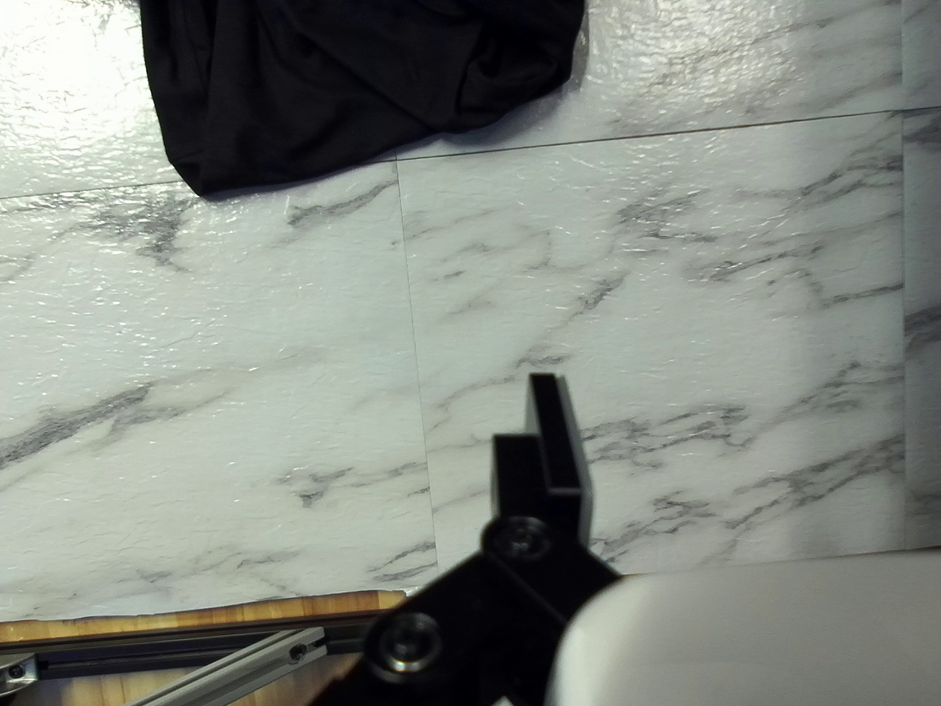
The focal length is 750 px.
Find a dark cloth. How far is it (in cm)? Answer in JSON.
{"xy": [299, 84], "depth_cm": 43.6}
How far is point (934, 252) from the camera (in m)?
0.465
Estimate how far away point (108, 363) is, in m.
0.472
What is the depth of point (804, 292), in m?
0.468
